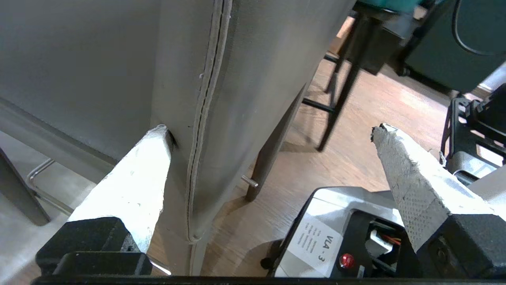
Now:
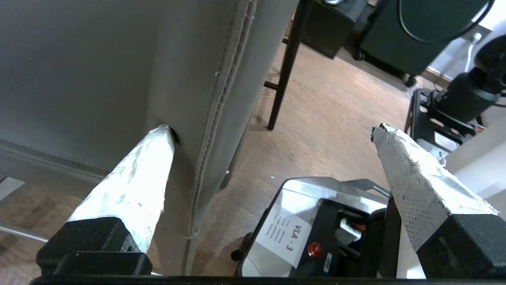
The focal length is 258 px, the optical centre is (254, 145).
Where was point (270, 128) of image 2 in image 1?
[320, 149]
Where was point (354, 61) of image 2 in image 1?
[397, 77]
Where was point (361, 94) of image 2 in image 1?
[407, 112]
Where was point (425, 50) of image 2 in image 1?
[478, 66]
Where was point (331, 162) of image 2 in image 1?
[384, 186]
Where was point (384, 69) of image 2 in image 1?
[428, 85]
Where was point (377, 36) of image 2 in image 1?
[425, 52]
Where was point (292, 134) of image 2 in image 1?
[342, 156]
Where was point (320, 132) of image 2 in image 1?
[369, 153]
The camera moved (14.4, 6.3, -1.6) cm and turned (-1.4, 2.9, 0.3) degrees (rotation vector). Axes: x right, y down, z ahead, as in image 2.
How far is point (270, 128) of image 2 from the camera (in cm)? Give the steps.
Match in image 1: (320, 149)
Lens distortion: small
Corrected for the turn = (320, 149) rotated by (1.4, -2.9, -0.3) degrees = (306, 142)
Disparity in x = 306 - 270 = 36 px
Pixels from centre = 306 - 254 = 52 px
Depth = (focal length × move right - pixels from centre × move ahead) / disparity = (258 × 14.4 - 52 × (-1.6)) / 36 = (3715.2 - (-83.2)) / 36 = 3798.4 / 36 = 105.5 cm
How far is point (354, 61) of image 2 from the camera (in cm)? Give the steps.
Match in image 1: (397, 77)
Lens distortion: small
Corrected for the turn = (397, 77) rotated by (1.4, -2.9, -0.3) degrees = (381, 71)
Disparity in x = 381 - 354 = 27 px
Pixels from centre = 381 - 254 = 127 px
Depth = (focal length × move right - pixels from centre × move ahead) / disparity = (258 × 14.4 - 127 × (-1.6)) / 27 = (3715.2 - (-203.2)) / 27 = 3918.4 / 27 = 145.1 cm
